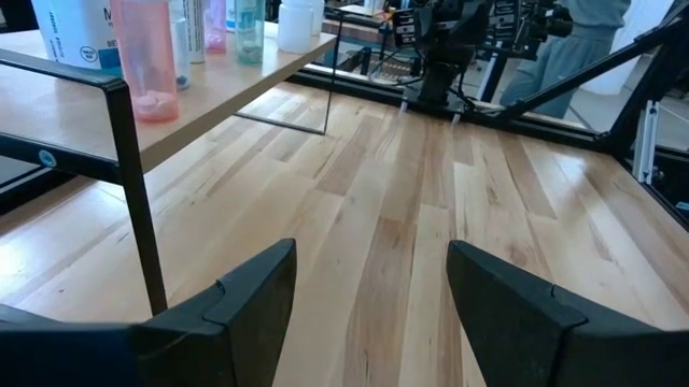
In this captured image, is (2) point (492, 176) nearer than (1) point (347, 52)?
Yes

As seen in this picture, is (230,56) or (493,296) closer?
(493,296)

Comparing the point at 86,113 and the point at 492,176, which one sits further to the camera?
the point at 492,176

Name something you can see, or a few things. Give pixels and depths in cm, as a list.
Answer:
- pink bottle (146, 59): 16.3 cm

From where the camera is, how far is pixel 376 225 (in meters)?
0.38

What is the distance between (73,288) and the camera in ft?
0.84

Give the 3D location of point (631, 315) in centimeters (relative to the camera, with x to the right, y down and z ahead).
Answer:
(26.4, 11.1, 32.0)

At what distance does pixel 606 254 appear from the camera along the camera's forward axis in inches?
15.60

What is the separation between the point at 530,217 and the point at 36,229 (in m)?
0.52

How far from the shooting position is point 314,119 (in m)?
0.60

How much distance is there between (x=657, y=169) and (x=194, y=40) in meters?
0.81

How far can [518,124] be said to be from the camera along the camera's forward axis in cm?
69.2

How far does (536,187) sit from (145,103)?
511 mm

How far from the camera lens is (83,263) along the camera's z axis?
27.5cm

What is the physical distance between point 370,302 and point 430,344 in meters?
0.06

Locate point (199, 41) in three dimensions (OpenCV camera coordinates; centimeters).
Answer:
(-11.2, -11.9, 26.5)

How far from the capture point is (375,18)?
178.3cm

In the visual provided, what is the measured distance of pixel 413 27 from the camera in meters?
0.61
